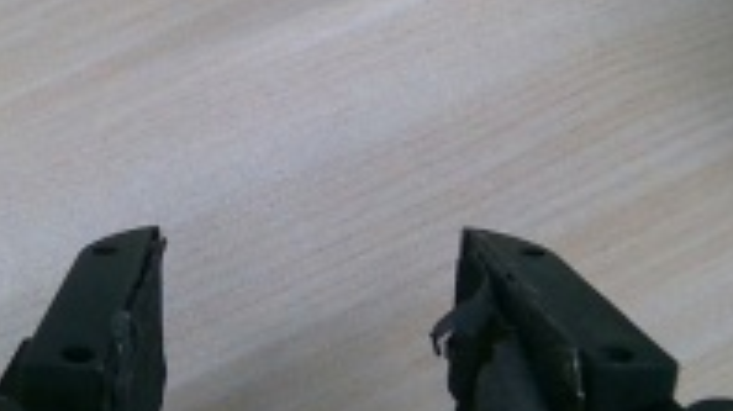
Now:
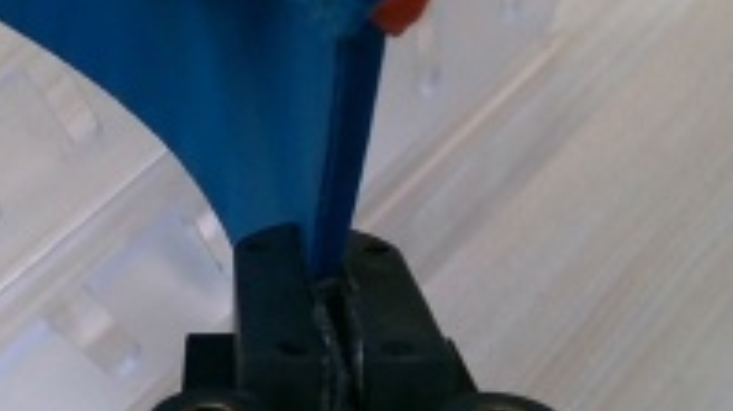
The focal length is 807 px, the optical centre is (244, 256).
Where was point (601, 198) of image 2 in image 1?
out of view
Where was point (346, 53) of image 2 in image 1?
out of view
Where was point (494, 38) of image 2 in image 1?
out of view
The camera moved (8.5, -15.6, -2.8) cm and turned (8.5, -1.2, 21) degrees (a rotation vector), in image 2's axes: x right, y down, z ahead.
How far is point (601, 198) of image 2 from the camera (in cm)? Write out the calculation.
Same point in image 1: out of view, so can't triangulate
Estimated depth ~ 24.0 cm
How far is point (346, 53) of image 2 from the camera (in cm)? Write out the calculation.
Same point in image 1: out of view, so can't triangulate
Estimated depth ~ 8.0 cm
